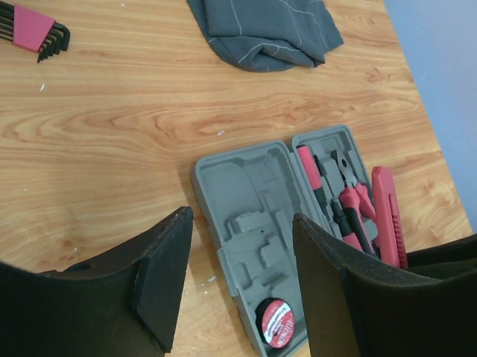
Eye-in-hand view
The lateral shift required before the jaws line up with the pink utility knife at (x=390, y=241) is 129 mm right.
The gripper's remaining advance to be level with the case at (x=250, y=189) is 114 mm.
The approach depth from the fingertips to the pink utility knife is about 44 mm.
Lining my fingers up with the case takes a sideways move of 6 mm right.
